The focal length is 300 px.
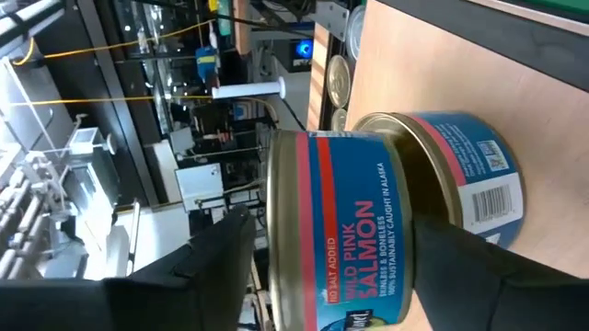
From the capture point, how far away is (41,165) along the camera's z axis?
3158 mm

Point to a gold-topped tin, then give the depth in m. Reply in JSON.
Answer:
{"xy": [461, 165], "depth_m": 0.118}

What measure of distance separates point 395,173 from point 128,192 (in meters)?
4.989

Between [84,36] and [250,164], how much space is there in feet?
8.711

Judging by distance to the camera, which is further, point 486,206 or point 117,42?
point 117,42

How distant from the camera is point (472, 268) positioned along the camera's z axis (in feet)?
0.213

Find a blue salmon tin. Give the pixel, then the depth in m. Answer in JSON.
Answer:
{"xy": [340, 233], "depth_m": 0.089}

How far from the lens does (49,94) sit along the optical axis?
139.53 inches

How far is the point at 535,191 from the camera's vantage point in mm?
119

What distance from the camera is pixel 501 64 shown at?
0.125 meters

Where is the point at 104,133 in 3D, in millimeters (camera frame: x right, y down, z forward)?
(-2630, -474, 4025)

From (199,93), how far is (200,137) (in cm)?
59.7

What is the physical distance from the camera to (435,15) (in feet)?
0.504

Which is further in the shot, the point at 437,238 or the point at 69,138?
the point at 69,138

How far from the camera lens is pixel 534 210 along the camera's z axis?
12.1 cm

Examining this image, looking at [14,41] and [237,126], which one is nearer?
[14,41]

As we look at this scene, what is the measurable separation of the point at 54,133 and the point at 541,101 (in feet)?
14.925

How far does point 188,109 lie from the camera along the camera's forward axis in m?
3.976

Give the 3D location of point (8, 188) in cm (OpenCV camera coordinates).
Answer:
(-277.3, 18.8, 283.3)
